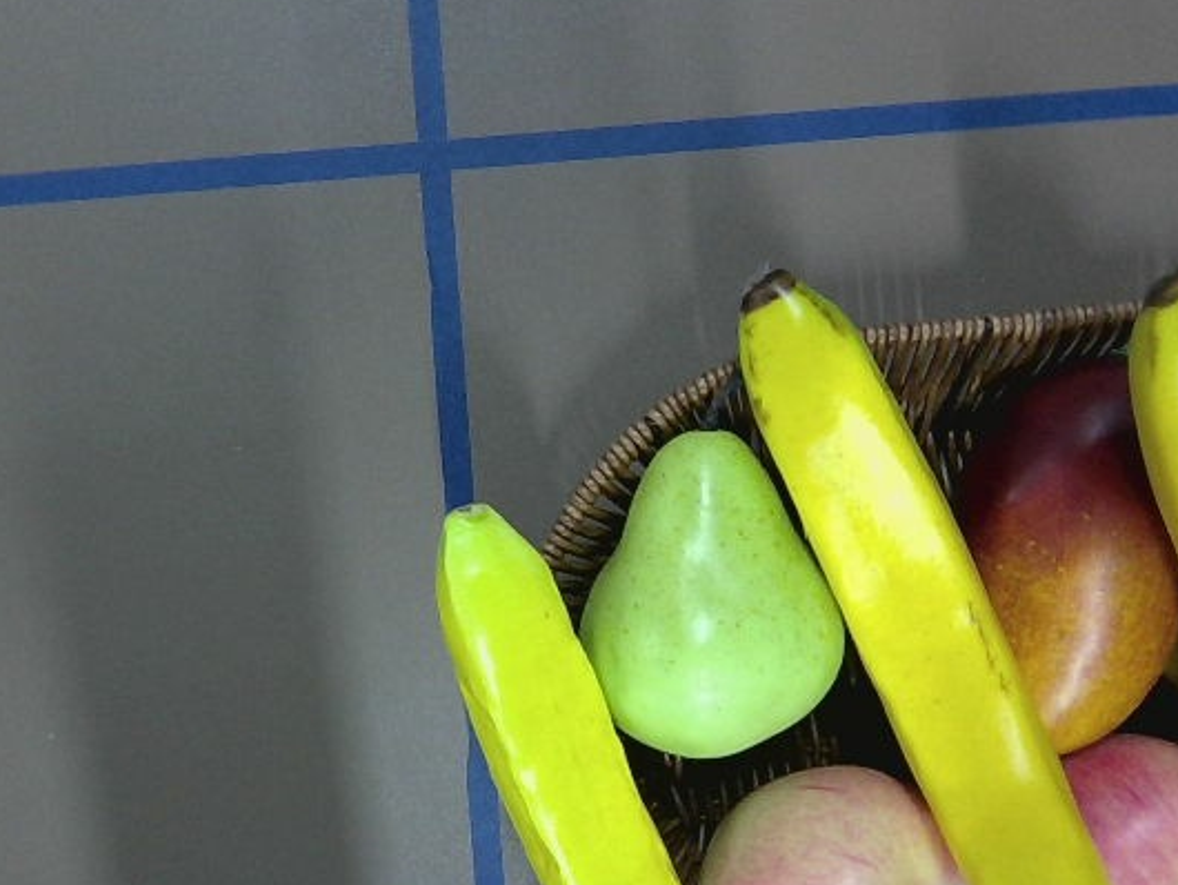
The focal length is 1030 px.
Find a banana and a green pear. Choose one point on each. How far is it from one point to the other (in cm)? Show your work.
Banana: pixel (865, 488), depth ≈ 27.1 cm
Green pear: pixel (712, 621), depth ≈ 27.5 cm
Gap in the image plane ≈ 5.3 cm
Depth gap = 27.5 - 27.1 = 0.4 cm
Distance = √(gap in the image plane² + depth gap²) = √(5.3² + 0.4²) = 5.3 cm
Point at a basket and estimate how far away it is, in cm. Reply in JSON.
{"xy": [954, 370], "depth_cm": 31.4}
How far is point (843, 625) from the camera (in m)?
0.29
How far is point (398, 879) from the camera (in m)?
0.35
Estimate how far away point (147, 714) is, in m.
0.35
